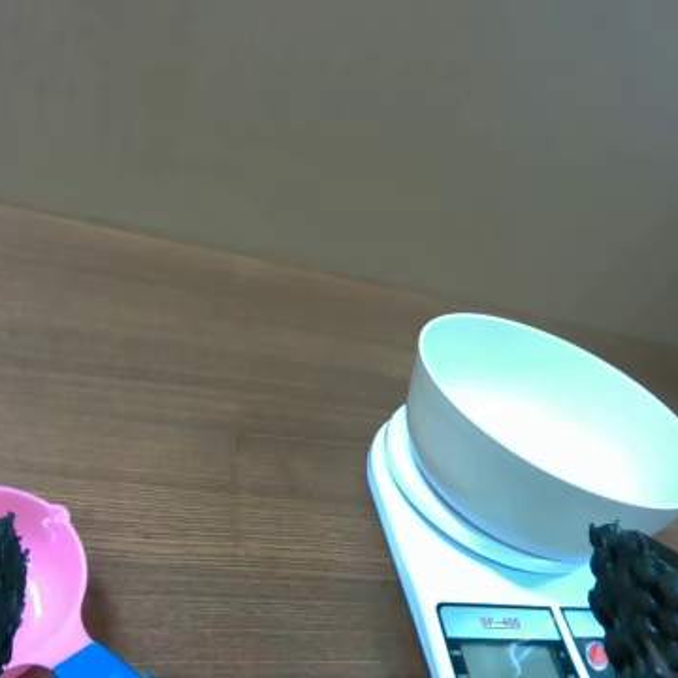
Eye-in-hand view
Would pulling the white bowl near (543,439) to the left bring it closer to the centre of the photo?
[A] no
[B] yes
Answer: B
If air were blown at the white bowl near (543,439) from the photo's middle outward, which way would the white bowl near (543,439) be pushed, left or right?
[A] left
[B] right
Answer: B
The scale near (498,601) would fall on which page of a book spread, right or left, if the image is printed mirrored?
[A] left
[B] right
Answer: A
